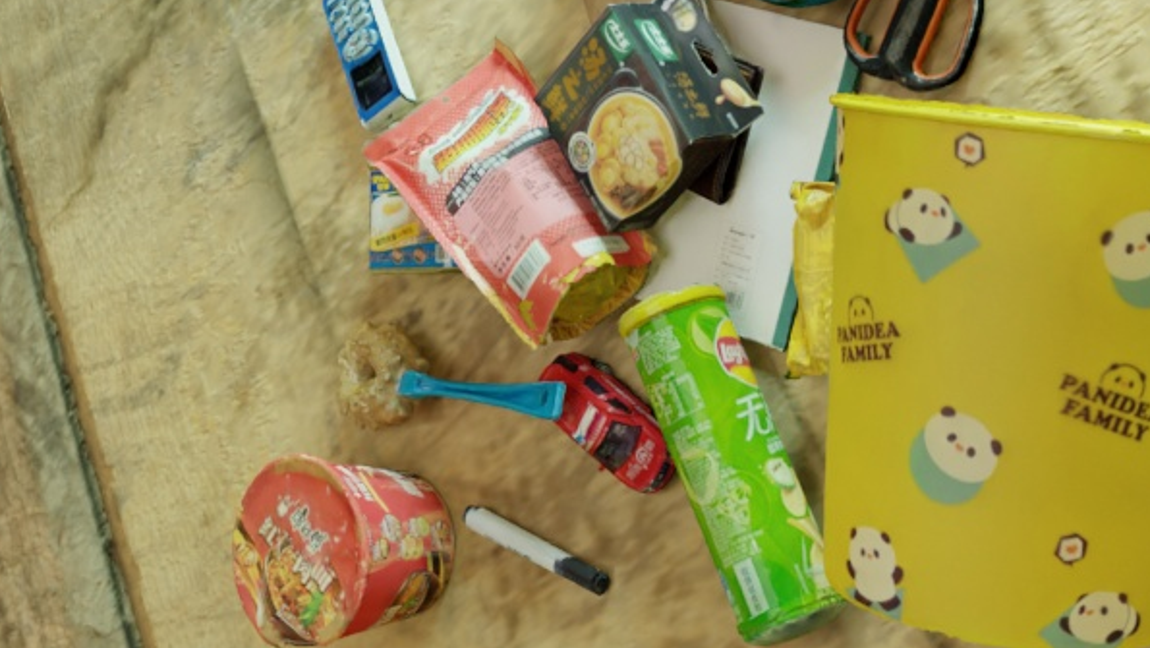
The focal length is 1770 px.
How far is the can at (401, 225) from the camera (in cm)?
129.8
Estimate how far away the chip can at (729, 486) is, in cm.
109.9
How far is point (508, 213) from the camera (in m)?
1.17
